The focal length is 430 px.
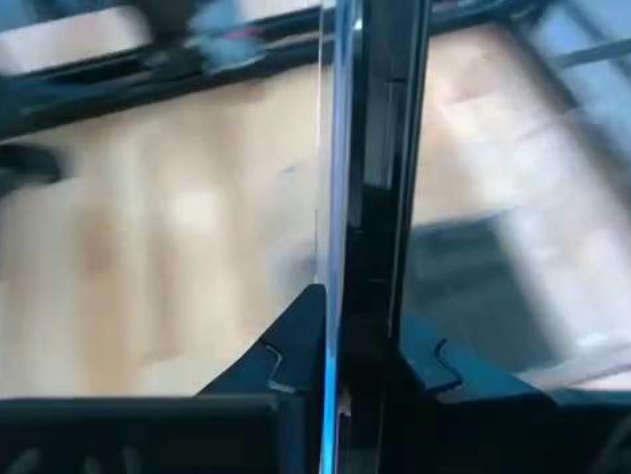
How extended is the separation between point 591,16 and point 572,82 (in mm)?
111

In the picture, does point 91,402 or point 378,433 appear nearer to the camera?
point 91,402

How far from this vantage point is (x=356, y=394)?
0.075 m

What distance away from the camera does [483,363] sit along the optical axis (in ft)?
0.221

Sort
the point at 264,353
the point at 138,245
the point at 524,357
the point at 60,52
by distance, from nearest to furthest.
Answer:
the point at 264,353, the point at 524,357, the point at 138,245, the point at 60,52

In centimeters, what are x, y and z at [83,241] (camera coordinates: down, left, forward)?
(0.4, 21.2, 38.9)

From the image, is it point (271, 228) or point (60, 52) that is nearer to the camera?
point (271, 228)

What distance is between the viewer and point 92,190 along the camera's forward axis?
0.416 metres

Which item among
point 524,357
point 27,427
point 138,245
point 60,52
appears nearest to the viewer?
point 27,427

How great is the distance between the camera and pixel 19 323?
1.163 ft

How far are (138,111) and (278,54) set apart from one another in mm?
164

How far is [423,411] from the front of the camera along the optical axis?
0.204 ft

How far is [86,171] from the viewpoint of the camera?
1.400 feet

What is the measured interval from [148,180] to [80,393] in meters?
0.198

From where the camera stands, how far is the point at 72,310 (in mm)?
358

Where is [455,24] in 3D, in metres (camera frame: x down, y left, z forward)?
(-0.244, -0.161, 0.500)

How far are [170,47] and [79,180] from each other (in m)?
0.162

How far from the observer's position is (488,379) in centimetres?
6.2

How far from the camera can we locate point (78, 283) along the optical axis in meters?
0.370

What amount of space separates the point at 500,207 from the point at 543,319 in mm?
103

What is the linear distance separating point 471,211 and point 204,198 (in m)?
0.243

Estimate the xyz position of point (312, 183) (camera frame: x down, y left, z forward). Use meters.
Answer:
(-0.050, 0.003, 0.409)

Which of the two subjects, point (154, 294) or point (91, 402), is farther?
point (154, 294)
